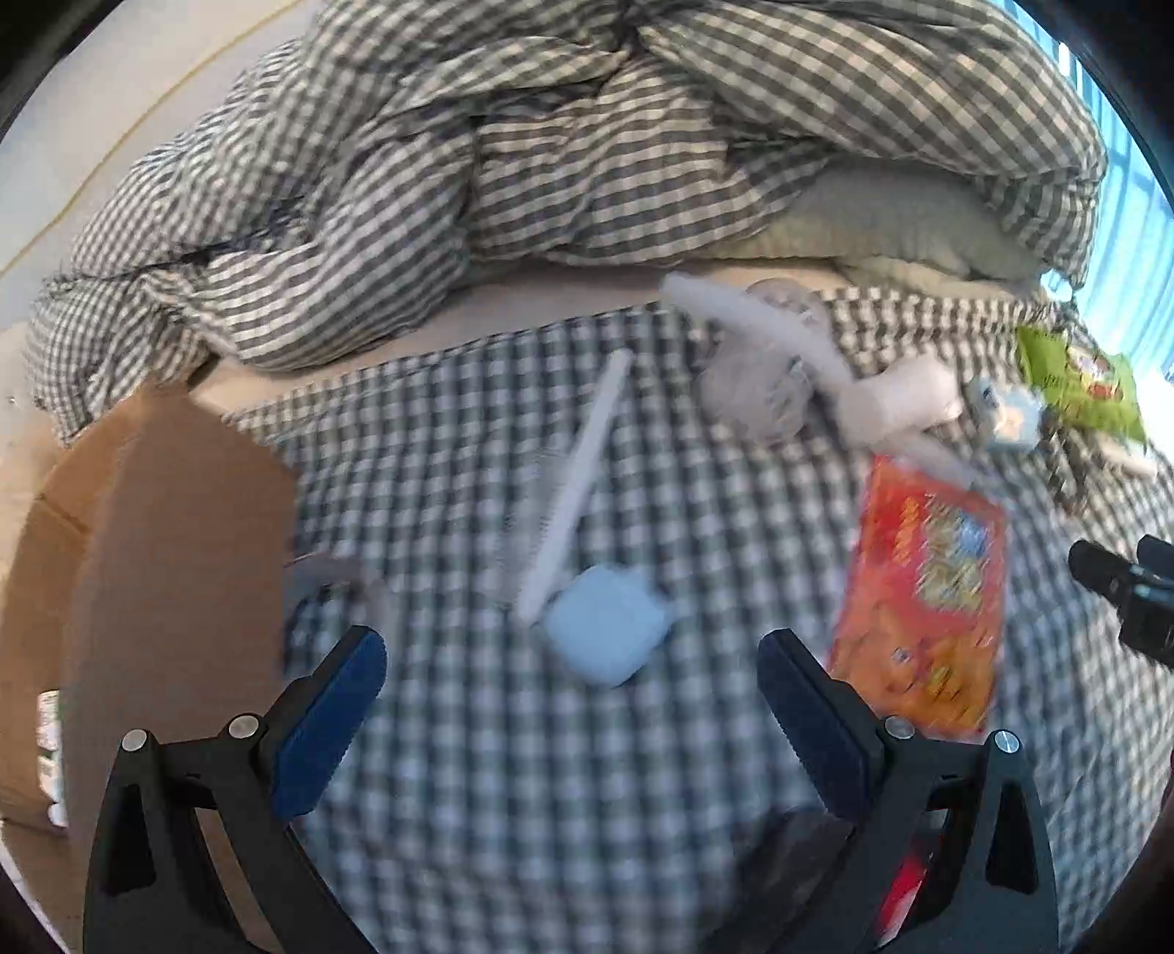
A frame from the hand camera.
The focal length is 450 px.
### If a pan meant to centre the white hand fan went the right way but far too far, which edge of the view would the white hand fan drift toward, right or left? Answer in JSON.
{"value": "left"}

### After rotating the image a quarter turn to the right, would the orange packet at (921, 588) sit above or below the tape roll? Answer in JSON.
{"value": "below"}

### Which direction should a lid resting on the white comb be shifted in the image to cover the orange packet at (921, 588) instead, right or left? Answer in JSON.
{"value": "right"}

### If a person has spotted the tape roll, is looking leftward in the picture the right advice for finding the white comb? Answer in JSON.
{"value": "no"}

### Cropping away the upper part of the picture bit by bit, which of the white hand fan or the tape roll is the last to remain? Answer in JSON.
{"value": "the tape roll"}

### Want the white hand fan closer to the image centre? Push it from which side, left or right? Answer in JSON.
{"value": "right"}

